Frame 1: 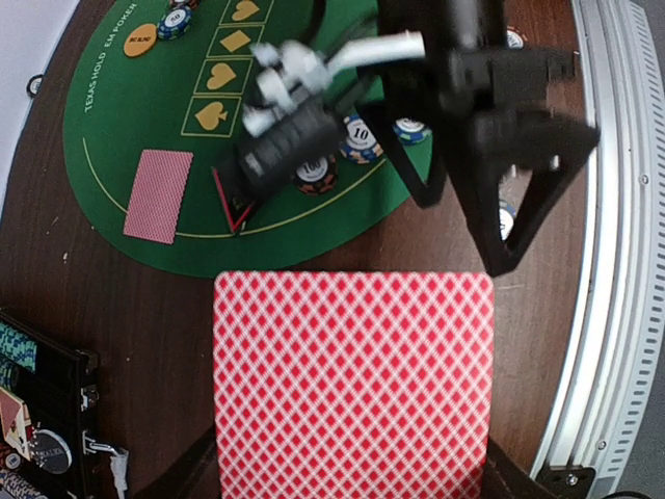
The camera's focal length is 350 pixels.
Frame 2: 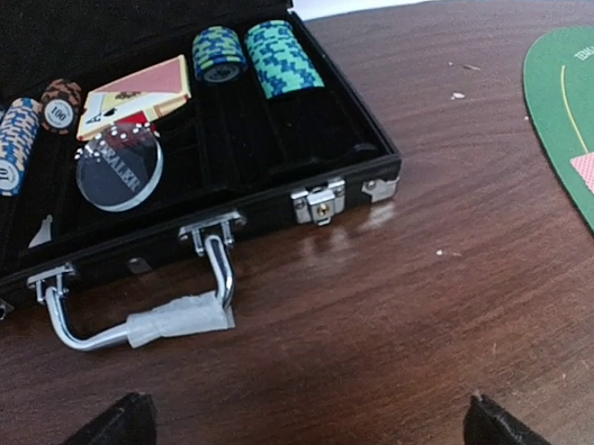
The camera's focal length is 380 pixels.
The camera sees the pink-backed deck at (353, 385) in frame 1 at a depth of 3 in.
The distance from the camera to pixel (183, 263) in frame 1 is 12 in.
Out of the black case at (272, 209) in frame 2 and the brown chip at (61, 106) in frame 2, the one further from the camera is the brown chip.
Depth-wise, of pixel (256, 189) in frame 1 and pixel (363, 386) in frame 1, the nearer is pixel (363, 386) in frame 1.
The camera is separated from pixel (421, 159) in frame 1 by 11 in.
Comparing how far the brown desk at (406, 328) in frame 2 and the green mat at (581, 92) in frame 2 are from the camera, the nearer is the brown desk.
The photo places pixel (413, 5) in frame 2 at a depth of 14 in.
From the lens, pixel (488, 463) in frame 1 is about 3 in away.
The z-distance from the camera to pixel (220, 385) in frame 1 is 3 in.
